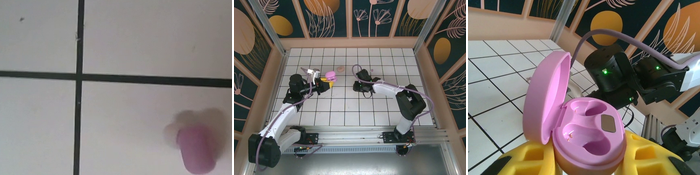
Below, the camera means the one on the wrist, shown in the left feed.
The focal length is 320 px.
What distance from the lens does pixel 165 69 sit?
0.487 feet

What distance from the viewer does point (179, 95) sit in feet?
0.473

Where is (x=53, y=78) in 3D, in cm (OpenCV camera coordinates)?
(-3.3, -0.5, 18.4)

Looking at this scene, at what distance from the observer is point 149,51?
15.3 centimetres

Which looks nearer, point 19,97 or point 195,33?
point 195,33

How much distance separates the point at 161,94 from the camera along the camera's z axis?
0.149 m

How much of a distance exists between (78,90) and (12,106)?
49 mm

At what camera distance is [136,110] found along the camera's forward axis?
15.6cm

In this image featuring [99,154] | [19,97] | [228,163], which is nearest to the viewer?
[228,163]

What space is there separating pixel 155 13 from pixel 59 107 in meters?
0.073

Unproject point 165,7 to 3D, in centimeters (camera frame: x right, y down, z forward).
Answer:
(2.3, -3.7, 14.9)

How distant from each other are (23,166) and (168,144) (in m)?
0.094

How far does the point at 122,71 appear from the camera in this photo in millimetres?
161

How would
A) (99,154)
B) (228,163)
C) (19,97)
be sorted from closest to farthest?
1. (228,163)
2. (99,154)
3. (19,97)

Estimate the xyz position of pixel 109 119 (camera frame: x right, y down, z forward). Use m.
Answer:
(-0.003, 0.016, 0.164)

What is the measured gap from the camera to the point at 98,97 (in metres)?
0.168

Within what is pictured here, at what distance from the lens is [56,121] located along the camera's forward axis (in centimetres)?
18.3

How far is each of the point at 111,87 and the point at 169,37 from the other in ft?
0.128

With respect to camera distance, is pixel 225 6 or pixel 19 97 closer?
pixel 225 6

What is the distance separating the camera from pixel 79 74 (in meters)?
0.175

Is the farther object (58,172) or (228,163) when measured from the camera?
(58,172)

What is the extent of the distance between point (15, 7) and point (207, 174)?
0.469 ft

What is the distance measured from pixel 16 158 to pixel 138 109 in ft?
0.285
